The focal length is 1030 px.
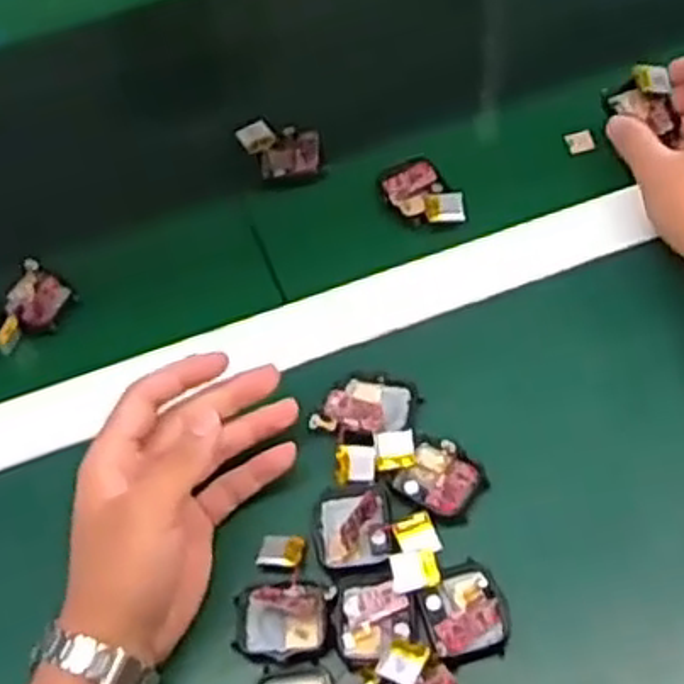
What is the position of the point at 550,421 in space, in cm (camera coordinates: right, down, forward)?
(10.6, 4.0, 51.7)

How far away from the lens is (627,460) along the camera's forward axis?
50.3 centimetres

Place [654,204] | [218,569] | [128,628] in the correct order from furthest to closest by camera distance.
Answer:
[654,204] → [218,569] → [128,628]

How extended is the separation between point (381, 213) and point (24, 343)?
8.74 inches

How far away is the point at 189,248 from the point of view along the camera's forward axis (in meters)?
0.627

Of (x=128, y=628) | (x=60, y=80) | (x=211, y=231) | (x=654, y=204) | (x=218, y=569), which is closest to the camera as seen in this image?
(x=128, y=628)

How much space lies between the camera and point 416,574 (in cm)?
48.2

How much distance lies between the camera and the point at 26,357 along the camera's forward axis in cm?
59.5

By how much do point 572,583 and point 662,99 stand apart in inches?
11.68

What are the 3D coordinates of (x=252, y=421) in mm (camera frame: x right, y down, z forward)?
(-45, 40, 512)

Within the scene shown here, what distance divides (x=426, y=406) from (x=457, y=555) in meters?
0.082

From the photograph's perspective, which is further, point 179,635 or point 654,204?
point 654,204

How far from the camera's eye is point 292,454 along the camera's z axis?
1.677ft

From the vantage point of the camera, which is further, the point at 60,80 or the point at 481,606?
the point at 60,80

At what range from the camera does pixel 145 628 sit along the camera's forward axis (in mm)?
448

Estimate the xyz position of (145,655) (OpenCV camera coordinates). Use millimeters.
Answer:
(-86, 138, 448)

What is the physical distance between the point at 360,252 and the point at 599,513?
21.4 centimetres

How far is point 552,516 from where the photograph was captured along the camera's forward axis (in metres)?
0.497

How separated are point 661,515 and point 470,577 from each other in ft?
0.319

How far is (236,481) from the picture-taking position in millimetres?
517

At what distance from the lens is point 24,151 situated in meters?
0.782

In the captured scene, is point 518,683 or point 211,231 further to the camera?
point 211,231

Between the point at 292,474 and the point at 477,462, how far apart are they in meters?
0.094
